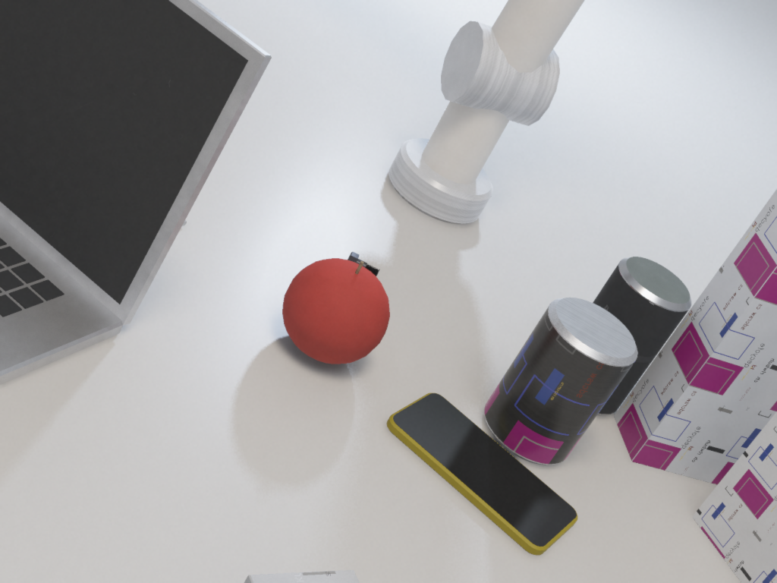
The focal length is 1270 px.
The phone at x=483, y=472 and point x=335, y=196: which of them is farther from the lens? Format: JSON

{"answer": "point x=335, y=196"}

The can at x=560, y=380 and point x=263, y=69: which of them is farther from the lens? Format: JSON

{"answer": "can at x=560, y=380"}

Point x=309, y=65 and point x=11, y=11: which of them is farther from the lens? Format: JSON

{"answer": "point x=309, y=65"}

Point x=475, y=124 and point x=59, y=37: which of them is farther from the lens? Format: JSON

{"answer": "point x=475, y=124"}

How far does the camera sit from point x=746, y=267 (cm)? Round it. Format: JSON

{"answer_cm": 95}

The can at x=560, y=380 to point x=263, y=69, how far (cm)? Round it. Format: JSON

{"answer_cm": 31}

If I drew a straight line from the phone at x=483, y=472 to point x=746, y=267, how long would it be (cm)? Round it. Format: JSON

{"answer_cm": 25}

